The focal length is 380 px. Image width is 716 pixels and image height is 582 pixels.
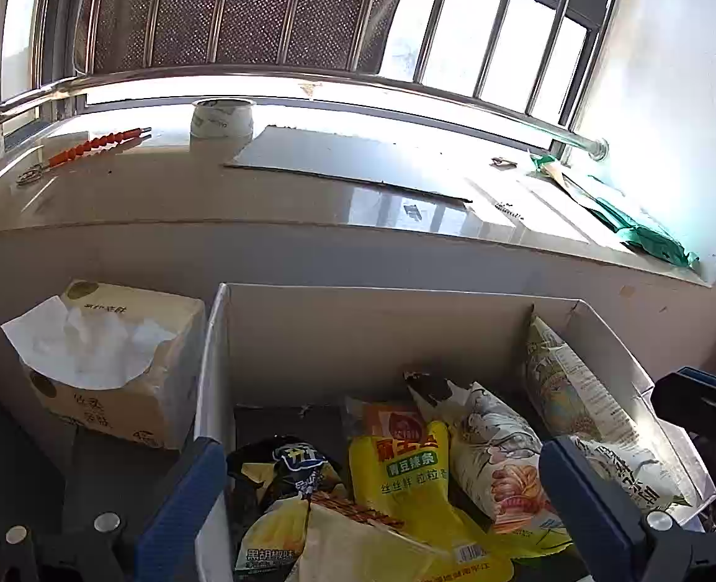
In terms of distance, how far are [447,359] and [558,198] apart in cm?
43.8

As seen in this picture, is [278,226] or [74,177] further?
[74,177]

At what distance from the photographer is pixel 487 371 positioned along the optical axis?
1.020 feet

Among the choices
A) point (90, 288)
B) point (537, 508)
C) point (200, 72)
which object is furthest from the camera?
point (200, 72)

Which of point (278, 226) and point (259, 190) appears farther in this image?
point (259, 190)

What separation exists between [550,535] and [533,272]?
278 millimetres

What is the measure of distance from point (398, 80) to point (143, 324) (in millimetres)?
621

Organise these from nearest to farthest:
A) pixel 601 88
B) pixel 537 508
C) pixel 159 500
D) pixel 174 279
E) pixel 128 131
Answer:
pixel 159 500, pixel 537 508, pixel 174 279, pixel 128 131, pixel 601 88

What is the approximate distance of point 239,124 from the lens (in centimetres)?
48.8

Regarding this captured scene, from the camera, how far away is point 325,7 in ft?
1.773

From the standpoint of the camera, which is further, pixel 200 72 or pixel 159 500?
pixel 200 72

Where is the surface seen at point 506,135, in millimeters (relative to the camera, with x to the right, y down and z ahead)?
(363, -400, 854)

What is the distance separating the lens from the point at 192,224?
11.16 inches

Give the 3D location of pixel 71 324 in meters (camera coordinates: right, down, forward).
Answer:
(-0.204, 0.017, 0.213)

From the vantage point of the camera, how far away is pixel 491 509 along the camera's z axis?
151 millimetres

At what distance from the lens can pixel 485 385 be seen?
1.052 feet

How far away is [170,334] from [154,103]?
0.691 meters

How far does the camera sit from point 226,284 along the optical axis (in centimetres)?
21.8

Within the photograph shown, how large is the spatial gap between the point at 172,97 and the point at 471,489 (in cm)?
85.1

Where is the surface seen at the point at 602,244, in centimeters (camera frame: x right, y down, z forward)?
(32.4, -7.0, 43.5)

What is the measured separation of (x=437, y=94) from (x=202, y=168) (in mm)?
482

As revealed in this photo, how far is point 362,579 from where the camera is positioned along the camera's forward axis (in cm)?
16.0

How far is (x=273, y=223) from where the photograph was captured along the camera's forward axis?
0.985ft
